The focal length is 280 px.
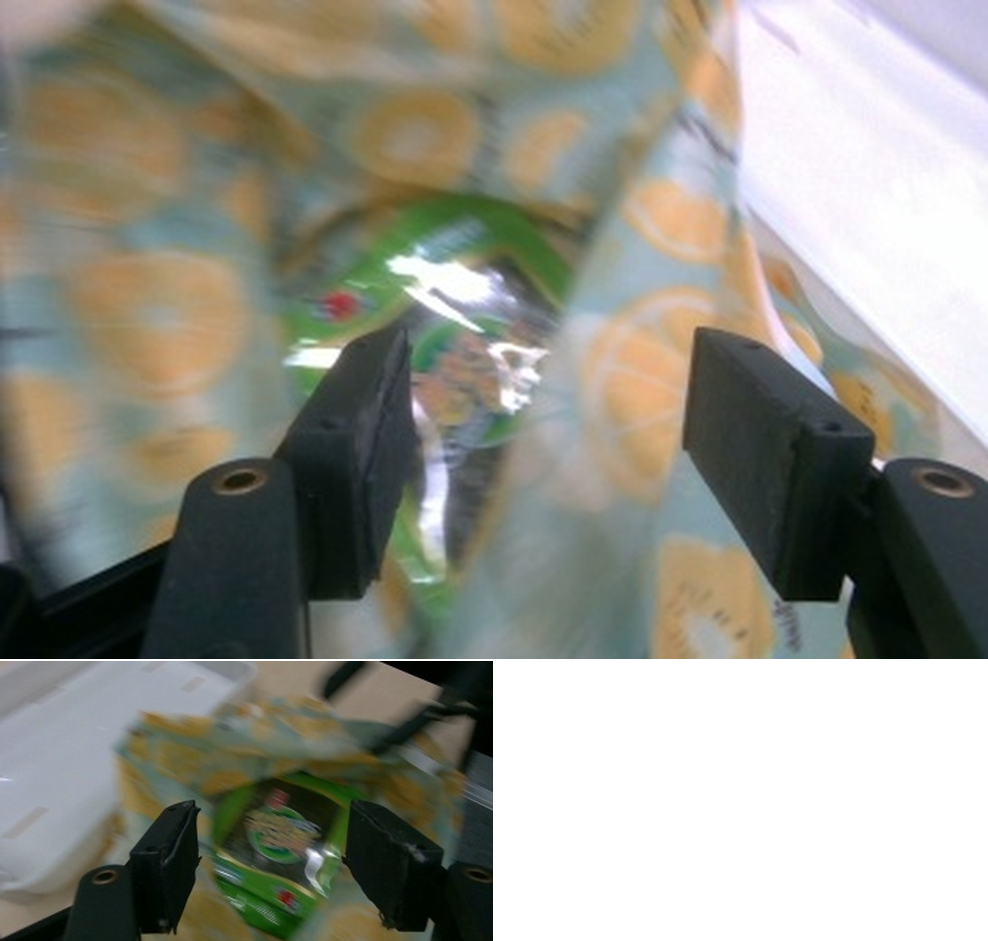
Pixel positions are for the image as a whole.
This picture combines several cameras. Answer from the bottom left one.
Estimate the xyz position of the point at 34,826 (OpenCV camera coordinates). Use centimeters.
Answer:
(-17.8, 2.1, 24.0)

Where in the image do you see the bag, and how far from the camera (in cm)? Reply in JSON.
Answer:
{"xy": [235, 754], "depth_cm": 20.2}

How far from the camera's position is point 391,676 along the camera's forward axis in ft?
1.31

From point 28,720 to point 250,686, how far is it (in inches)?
9.55

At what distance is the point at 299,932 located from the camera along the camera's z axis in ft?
0.64

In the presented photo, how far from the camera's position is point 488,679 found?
0.476 feet

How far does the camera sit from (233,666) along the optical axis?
347mm

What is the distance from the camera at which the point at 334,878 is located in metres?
0.21

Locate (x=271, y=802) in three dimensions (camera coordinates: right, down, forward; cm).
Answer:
(2.1, 0.2, 24.3)

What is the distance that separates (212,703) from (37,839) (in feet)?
0.74

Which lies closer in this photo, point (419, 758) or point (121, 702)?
point (419, 758)

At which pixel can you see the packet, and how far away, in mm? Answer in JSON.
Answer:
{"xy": [271, 852], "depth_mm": 222}

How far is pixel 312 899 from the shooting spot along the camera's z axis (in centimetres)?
20.4

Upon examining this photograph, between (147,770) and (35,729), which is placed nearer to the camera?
(147,770)

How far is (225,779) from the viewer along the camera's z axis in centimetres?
22.0

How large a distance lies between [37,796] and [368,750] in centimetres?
27.8

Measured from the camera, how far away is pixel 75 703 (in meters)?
0.32

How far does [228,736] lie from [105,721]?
0.620 feet

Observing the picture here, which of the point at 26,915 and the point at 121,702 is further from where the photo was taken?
the point at 121,702
